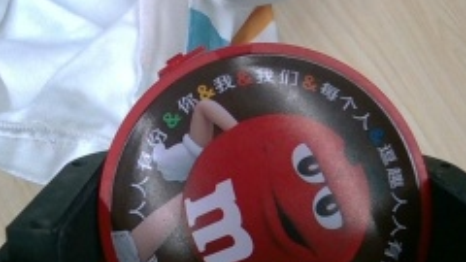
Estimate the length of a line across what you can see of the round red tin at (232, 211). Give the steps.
Actual span: about 6.3 cm
Endpoints: (101, 211), (428, 211)
Apparent span = 428 - 101 = 327 px
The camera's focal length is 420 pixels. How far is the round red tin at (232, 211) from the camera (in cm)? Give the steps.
Depth = focal length * actual span / apparent span = 420 * 6.3 / 327 = 8.1 cm
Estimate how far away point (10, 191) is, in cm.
27.9
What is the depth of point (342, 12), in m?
0.32
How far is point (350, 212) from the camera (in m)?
0.08
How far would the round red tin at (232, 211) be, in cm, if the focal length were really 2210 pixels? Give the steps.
Depth = focal length * actual span / apparent span = 2210 * 6.3 / 327 = 42.6 cm
